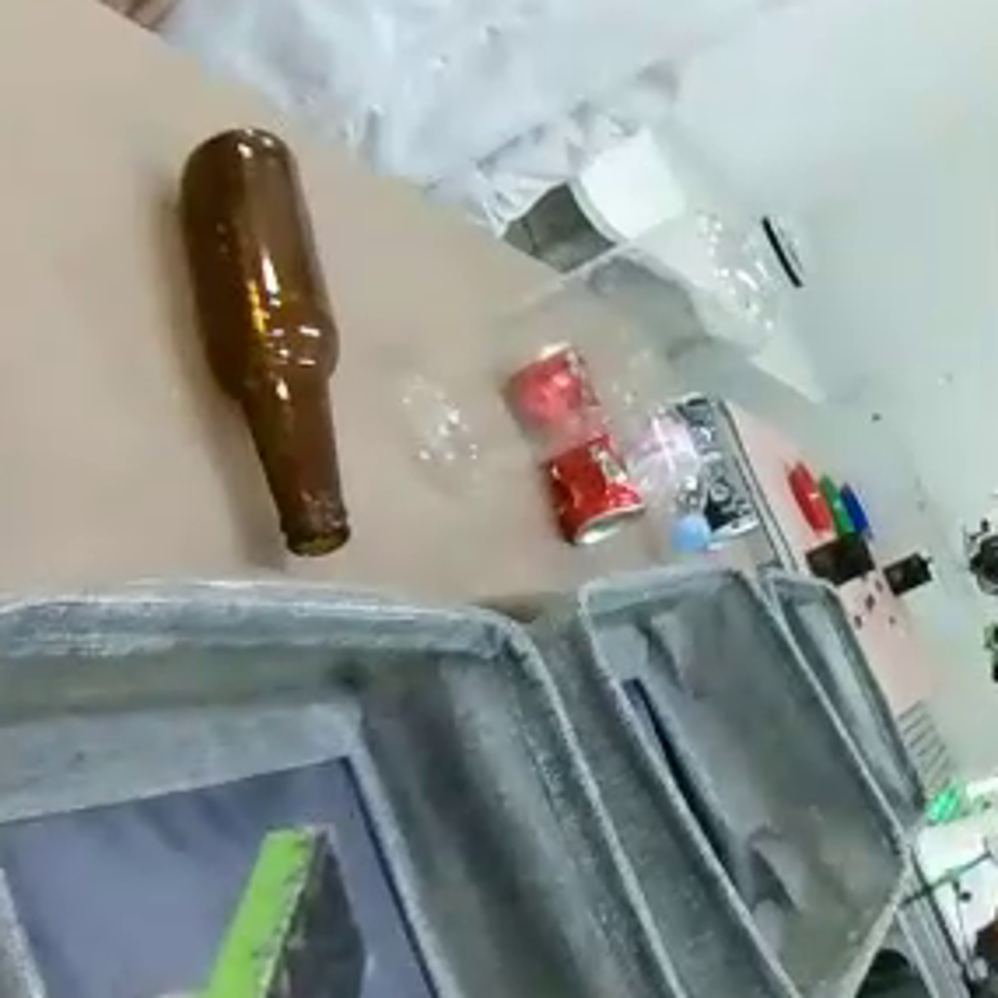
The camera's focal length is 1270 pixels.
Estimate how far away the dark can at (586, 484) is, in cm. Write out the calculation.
Real span ≈ 5.7 cm
Edge pixels: (569, 448), (609, 529)
Span in pixels = √((609 − 569)² + (529 − 448)²) = 90 px
Depth = focal length × real span ÷ span in pixels = 1270 × 5.7 ÷ 90 = 80.4 cm
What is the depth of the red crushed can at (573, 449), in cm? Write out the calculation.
Real span ≈ 11.4 cm
Edge pixels: (536, 362), (608, 529)
Span in pixels = √((608 − 536)² + (529 − 362)²) = 182 px
Depth = focal length × real span ÷ span in pixels = 1270 × 11.4 ÷ 182 = 79.5 cm
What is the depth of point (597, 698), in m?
0.510
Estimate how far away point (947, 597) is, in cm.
321.9
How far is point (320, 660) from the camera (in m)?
0.412
